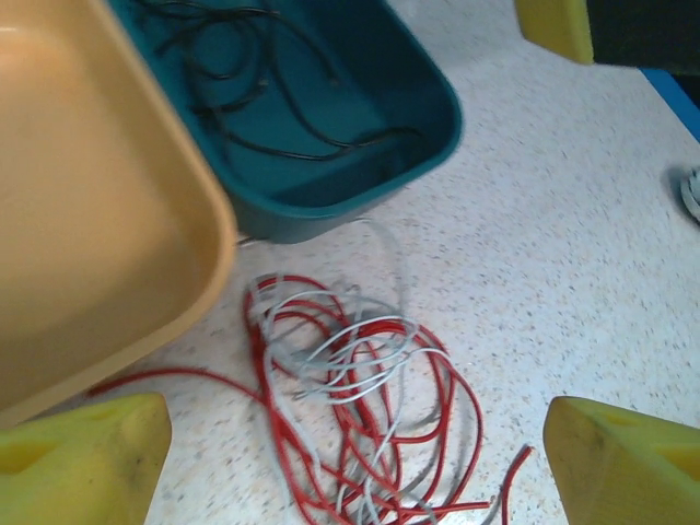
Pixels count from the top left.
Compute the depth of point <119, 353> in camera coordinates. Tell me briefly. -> Looking through the camera, point <119, 353> is about 0.157 m away.
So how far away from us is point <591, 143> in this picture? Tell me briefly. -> The camera sees point <591, 143> at a depth of 0.402 m.
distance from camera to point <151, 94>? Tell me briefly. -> The camera depth at point <151, 94> is 0.201 m.
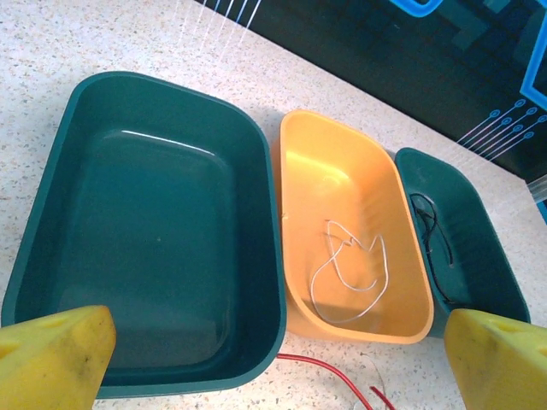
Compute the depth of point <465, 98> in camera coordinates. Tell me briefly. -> Looking through the camera, point <465, 98> is about 0.629 m away.
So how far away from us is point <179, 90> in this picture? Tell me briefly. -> The camera sees point <179, 90> at a depth of 0.298 m.
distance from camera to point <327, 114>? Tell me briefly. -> The camera depth at point <327, 114> is 0.519 m.
